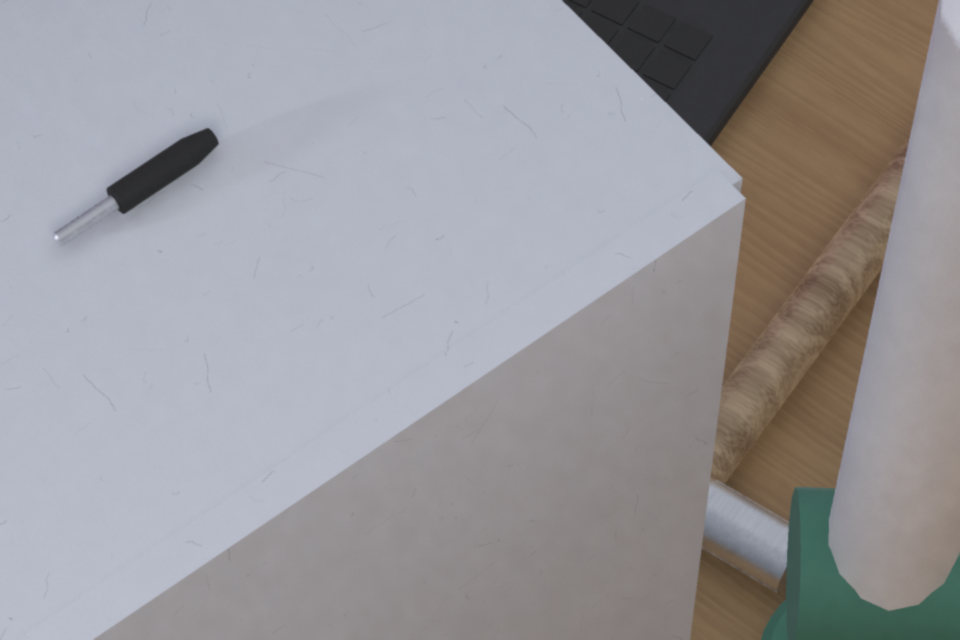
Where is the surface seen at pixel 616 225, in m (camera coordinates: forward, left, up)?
(0.685, -0.033, 0.023)

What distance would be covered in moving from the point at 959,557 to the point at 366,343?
0.384 m

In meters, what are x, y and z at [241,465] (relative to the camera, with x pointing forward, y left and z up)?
(0.651, 0.055, -0.034)

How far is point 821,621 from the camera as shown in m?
0.994

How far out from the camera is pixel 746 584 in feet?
3.739

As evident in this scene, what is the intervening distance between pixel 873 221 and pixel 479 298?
0.554m

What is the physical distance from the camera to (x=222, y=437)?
0.655m

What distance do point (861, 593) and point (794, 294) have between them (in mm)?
227

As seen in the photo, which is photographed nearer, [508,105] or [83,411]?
[83,411]

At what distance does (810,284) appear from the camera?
1.187 meters

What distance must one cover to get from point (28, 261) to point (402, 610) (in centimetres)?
13.5

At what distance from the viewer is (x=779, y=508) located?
115.8 cm

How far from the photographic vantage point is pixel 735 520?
112.5cm

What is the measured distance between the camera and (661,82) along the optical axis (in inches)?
49.48

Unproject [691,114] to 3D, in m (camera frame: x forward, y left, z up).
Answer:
(1.249, -0.093, 0.091)

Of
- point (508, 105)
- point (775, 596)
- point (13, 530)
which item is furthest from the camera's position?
point (775, 596)

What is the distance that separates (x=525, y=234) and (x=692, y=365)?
8.0 centimetres

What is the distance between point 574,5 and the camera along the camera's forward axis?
4.204 feet

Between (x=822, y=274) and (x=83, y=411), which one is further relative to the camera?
(x=822, y=274)

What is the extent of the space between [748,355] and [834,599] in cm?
20.0

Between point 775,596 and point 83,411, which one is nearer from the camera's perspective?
point 83,411

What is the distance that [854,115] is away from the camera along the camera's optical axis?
1262 millimetres

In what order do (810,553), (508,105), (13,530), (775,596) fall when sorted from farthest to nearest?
(775,596), (810,553), (508,105), (13,530)
